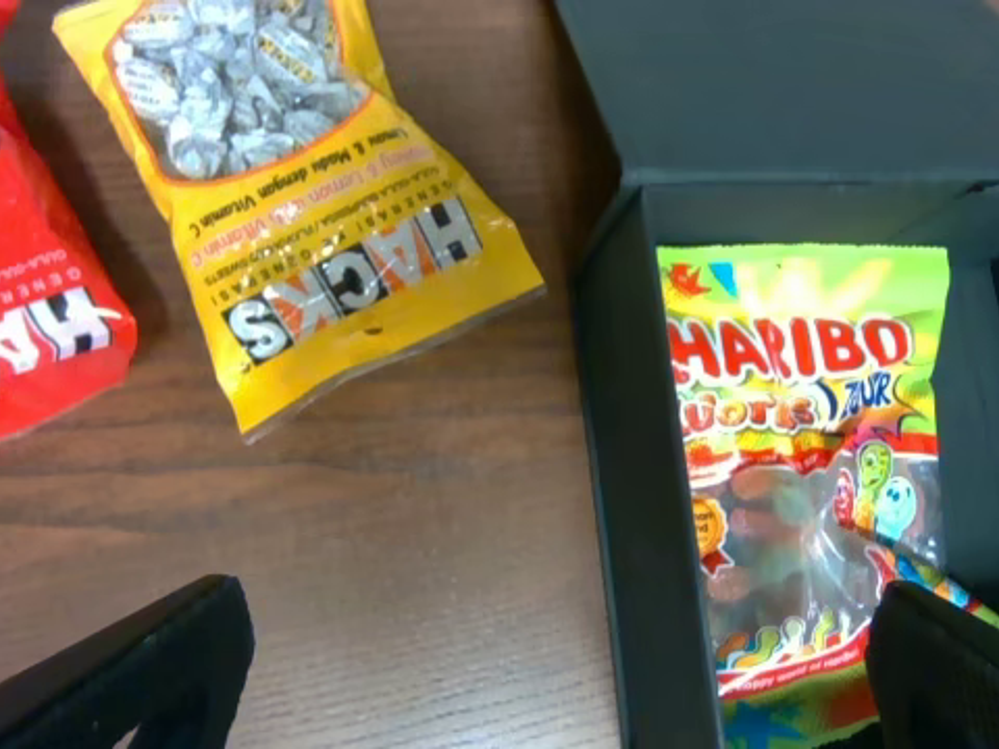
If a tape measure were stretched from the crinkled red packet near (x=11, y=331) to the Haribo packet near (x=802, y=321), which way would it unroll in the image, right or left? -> right
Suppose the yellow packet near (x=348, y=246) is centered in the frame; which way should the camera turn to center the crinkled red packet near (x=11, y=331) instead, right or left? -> left
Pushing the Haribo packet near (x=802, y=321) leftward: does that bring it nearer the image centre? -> yes
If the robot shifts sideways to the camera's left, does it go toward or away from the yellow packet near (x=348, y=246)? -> toward
